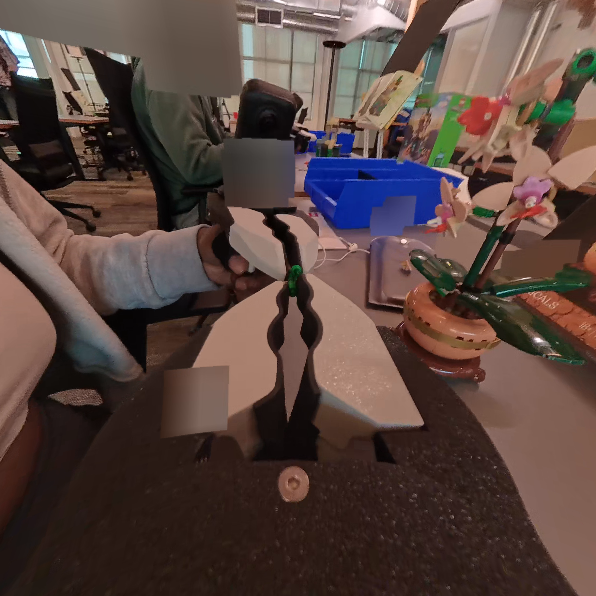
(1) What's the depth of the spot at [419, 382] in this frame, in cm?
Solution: 7.3 cm.
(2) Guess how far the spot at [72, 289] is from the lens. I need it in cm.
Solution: 23.8 cm.
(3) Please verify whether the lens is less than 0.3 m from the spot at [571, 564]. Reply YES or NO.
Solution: YES.
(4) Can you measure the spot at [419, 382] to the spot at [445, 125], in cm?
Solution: 110.7 cm.
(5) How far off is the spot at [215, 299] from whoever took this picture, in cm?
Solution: 42.0 cm.
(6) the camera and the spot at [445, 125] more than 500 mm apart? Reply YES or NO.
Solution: YES.
